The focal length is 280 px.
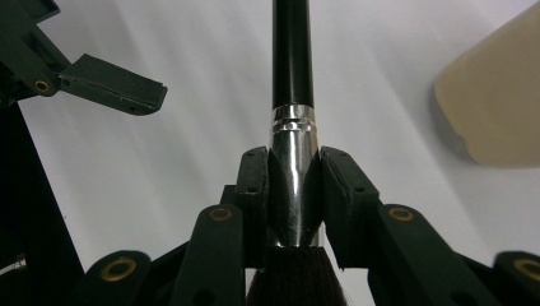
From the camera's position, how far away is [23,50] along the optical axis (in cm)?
10.5

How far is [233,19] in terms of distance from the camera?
223 mm

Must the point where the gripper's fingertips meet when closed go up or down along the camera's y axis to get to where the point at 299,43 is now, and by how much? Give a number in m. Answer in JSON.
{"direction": "up", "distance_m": 0.043}

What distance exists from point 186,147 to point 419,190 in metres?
0.177

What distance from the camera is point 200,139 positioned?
21.2cm

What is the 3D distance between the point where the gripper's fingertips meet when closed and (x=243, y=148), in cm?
10.2

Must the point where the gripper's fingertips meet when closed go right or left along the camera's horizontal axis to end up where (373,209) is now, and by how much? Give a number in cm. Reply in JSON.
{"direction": "right", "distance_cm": 1.7}

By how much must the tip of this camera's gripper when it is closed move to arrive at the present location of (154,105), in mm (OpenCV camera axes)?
(-62, -29, 16)

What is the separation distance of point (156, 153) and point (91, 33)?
0.379 feet

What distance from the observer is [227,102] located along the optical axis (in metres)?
0.215

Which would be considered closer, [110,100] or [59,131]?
[110,100]

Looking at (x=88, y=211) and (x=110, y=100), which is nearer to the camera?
(x=110, y=100)

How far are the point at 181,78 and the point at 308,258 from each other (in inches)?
7.34

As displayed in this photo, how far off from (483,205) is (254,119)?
18.0cm

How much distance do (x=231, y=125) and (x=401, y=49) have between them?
14.6cm

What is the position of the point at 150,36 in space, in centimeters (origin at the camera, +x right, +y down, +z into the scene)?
(-9.6, -9.4, 22.3)

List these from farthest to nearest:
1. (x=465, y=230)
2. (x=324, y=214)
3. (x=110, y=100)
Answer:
(x=465, y=230) → (x=110, y=100) → (x=324, y=214)

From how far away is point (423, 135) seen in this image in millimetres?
208

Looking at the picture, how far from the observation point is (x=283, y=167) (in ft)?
0.267

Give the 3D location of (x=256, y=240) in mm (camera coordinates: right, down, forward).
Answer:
(-3, 23, 73)

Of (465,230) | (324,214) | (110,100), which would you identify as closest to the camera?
(324,214)

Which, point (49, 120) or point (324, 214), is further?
point (49, 120)

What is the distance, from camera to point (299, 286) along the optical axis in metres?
0.068

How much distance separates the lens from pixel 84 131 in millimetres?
215

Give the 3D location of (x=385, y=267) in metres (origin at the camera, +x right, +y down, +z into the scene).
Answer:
(0.026, 0.026, 0.061)

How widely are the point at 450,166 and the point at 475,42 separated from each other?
10.0cm

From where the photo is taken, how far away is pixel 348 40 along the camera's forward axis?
0.715ft
